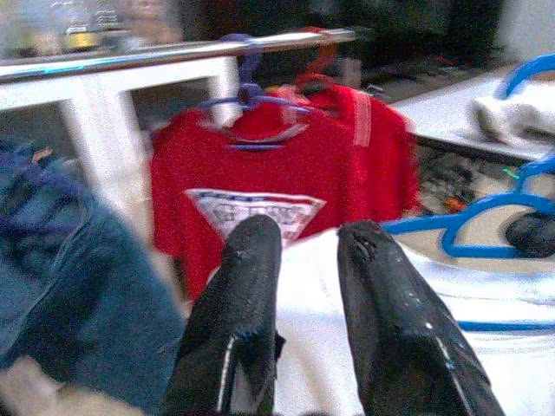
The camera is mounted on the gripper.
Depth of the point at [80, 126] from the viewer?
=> 835 mm
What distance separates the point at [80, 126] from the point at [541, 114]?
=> 957 mm
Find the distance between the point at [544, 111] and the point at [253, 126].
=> 485 mm
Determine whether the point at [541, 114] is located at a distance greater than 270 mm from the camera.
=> Yes
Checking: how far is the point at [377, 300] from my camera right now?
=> 66 mm
